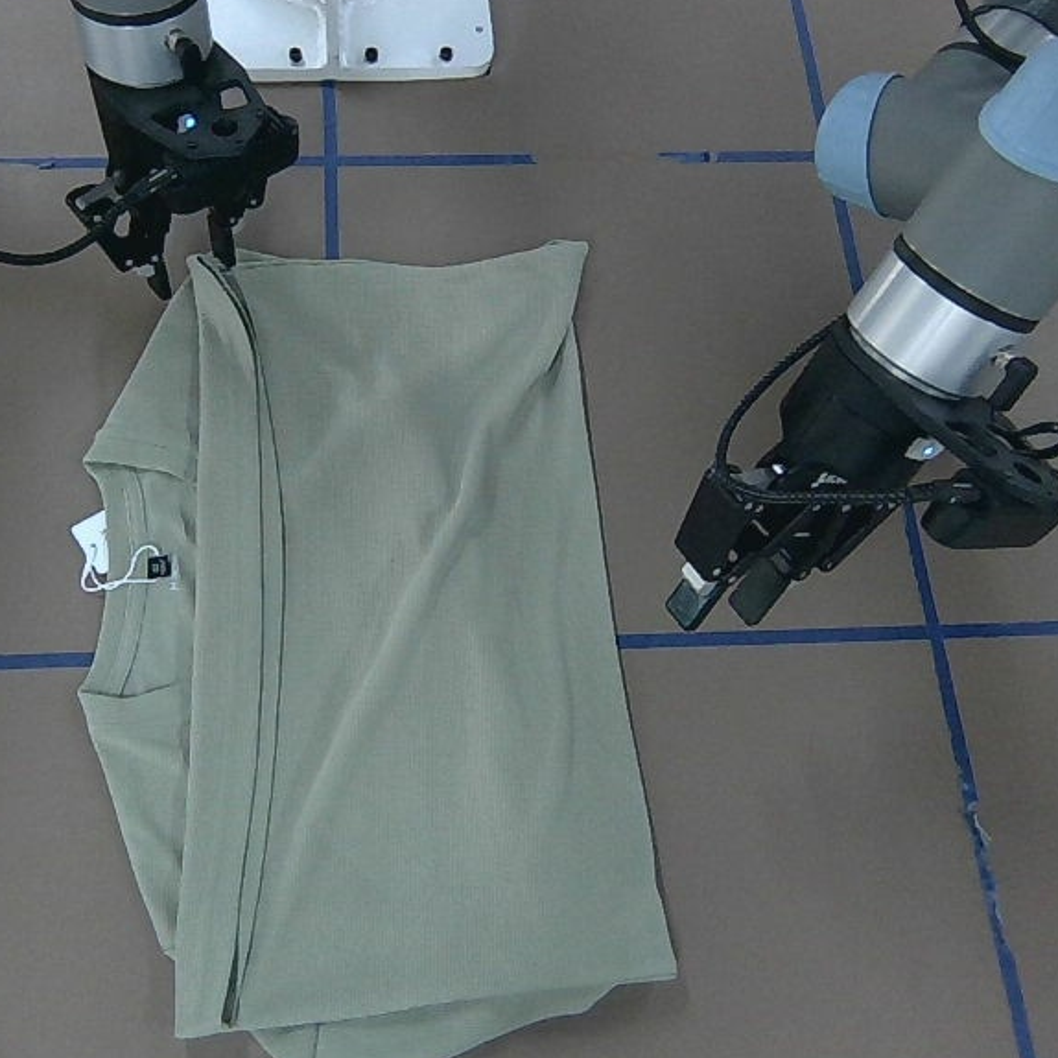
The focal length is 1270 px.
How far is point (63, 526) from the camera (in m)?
0.862
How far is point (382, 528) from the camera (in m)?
0.872
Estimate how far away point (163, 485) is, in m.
0.877
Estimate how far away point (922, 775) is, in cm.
81.7
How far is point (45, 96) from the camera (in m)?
1.016
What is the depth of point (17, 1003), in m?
0.739
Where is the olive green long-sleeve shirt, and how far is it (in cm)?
(358, 693), 80.8 cm
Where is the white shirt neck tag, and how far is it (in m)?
(91, 537), 0.854 m
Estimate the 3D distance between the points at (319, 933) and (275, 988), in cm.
4.0
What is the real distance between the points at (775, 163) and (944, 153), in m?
0.353
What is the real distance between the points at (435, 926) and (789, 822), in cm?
23.3
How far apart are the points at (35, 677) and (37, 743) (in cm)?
4.2
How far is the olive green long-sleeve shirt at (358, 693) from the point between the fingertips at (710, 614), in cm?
23.2
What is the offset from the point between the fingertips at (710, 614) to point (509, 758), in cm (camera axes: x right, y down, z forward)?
-10.7, 9.9, 8.6
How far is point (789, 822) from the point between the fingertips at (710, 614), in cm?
18.3
